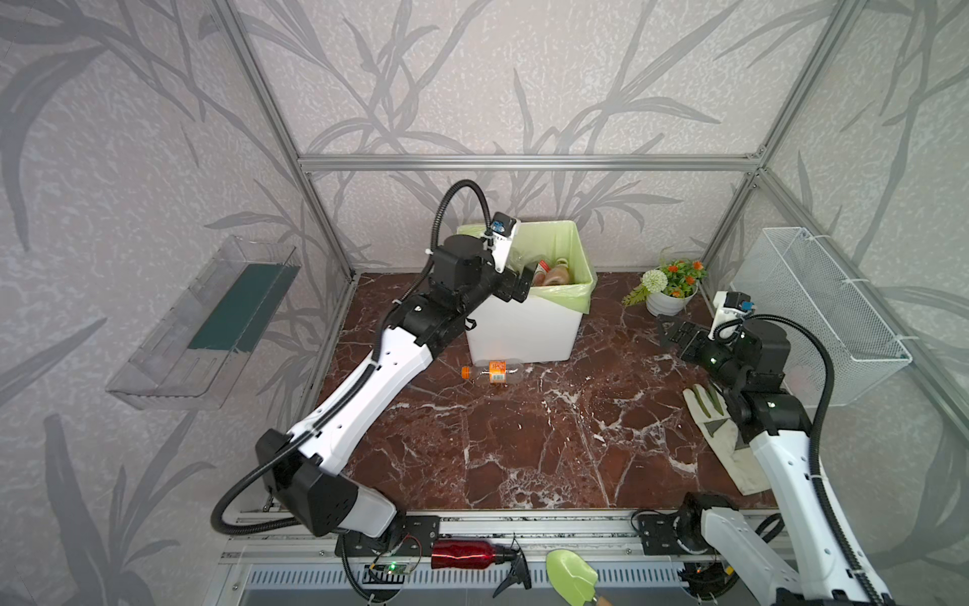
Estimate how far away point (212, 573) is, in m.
0.714
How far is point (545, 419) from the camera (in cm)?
91.5
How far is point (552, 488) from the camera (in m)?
0.815
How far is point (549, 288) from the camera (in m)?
0.769
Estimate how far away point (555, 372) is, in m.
0.999
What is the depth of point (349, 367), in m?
1.014
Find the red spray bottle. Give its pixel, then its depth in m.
(446, 553), 0.689 m
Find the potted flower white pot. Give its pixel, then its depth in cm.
(657, 287), 100.2 cm
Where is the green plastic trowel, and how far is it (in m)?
(563, 566), 0.715 m
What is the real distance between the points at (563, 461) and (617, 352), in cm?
34.7
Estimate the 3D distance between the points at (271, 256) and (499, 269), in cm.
62.7
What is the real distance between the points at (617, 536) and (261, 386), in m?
0.848
